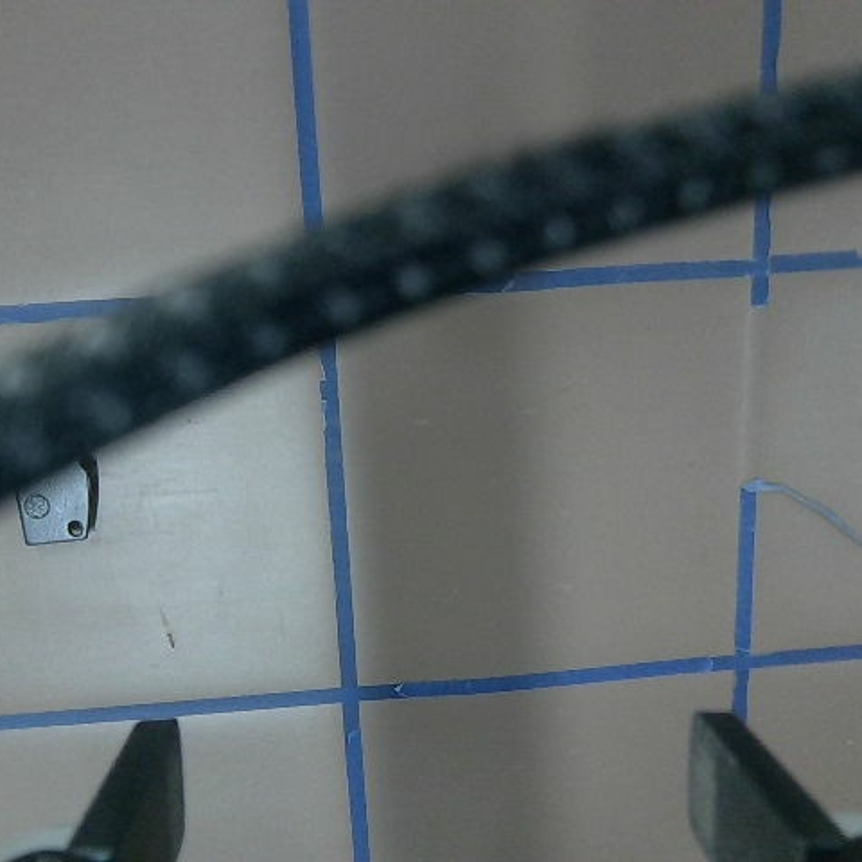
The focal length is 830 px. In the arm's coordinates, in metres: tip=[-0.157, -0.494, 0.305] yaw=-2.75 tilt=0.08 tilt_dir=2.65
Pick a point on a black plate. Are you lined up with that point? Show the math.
Black plate: pixel (60, 512)
Going straight down, the gripper lands at: (362, 438)
Error right in the image ≈ -0.169 m
Error up in the image ≈ -0.034 m
Image right, in the arm's axes = (cos(yaw), sin(yaw)) = (cos(-2.75), sin(-2.75)) = (-0.924, -0.382)
Image up, in the arm's axes = (-sin(yaw), cos(yaw)) = (0.382, -0.924)
Move = error right * image right + error up * image up = -0.169 * (-0.924, -0.382) + (-0.034) * (0.382, -0.924) = (0.143, 0.096) m
New position = tip + move = (-0.157, -0.494) + (0.143, 0.096) = (-0.014, -0.398) m
Length of the move = sqrt(0.143^2 + 0.096^2) = 0.172 m
Lined up (within 0.02 m)? 0.172 >= 0.02, so no
